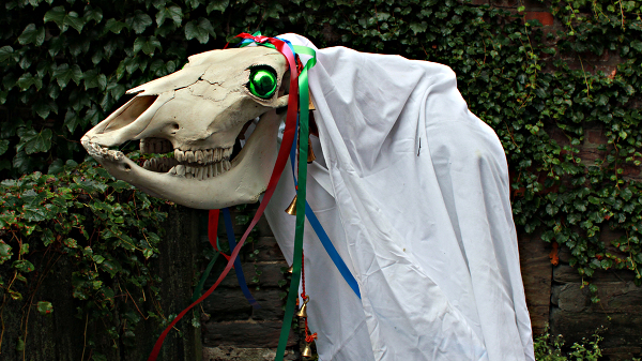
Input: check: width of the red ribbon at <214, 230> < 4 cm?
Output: yes
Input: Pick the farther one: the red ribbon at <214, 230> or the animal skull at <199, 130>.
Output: That's the red ribbon.
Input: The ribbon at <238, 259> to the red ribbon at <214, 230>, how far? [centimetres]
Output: 11.7 cm or so.
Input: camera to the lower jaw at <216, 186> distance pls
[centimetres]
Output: Roughly 129.5 cm.
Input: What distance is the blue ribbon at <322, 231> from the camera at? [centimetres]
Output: The depth is 143.7 cm.
